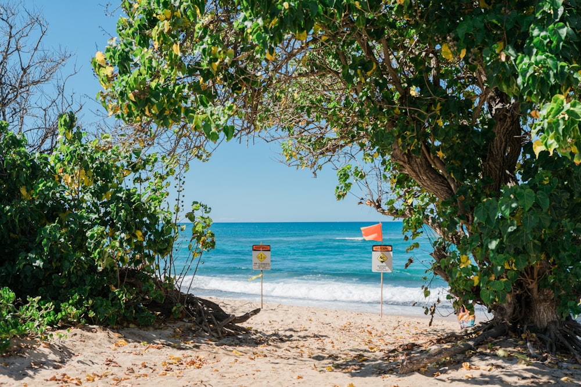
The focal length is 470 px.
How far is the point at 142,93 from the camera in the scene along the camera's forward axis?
12.7ft

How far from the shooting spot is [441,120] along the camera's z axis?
455cm

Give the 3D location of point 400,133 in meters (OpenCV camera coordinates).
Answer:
(1.08, -0.60, 4.64)

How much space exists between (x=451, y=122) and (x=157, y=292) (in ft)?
14.2

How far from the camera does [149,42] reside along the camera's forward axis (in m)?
4.36

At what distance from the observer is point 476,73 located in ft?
16.2

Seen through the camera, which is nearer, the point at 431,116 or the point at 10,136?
the point at 431,116

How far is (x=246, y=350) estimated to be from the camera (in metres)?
6.12

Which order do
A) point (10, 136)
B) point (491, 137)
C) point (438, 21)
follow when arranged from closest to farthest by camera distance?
1. point (438, 21)
2. point (491, 137)
3. point (10, 136)

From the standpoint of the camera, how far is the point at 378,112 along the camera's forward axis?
15.1 feet

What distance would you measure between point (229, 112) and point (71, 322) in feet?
13.0

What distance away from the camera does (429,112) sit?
468 centimetres

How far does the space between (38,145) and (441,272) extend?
8.79 m

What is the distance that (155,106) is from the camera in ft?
12.8

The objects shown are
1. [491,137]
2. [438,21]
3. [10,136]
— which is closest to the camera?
[438,21]

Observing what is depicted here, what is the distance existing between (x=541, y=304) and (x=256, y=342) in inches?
146

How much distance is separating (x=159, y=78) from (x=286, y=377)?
3.23 m

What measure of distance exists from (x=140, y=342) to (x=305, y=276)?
19.3m

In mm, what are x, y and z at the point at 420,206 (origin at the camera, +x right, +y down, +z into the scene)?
(1825, 187, 6582)

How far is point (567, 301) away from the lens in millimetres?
4656

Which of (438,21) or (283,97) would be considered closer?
(438,21)

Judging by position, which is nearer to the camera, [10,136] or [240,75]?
[240,75]

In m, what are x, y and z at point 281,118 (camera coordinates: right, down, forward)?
(-0.12, -1.02, 6.35)
